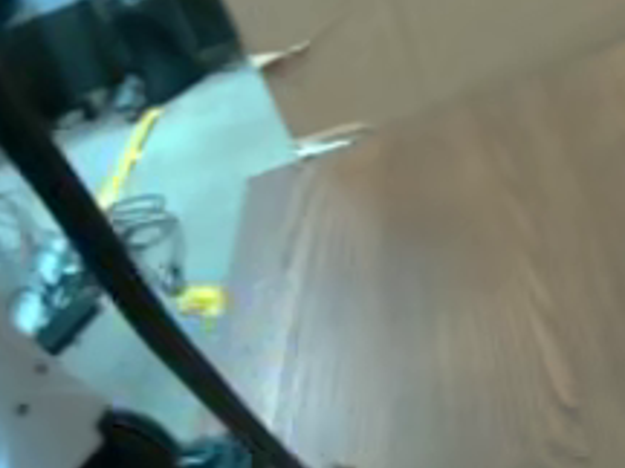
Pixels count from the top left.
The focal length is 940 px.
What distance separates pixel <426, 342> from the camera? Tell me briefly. Looks like 658 mm.
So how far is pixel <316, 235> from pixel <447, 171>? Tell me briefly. About 129 mm.
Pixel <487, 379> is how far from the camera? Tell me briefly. 601 mm.
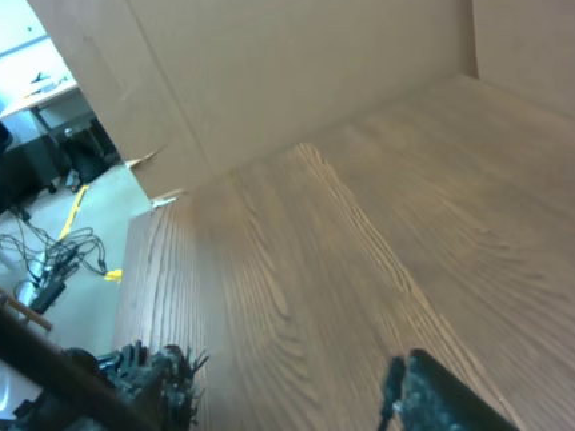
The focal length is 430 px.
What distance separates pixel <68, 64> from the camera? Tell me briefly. Looks like 768 mm.
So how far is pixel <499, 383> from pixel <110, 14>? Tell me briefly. About 788 mm.
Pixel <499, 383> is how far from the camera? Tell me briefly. 404 mm.
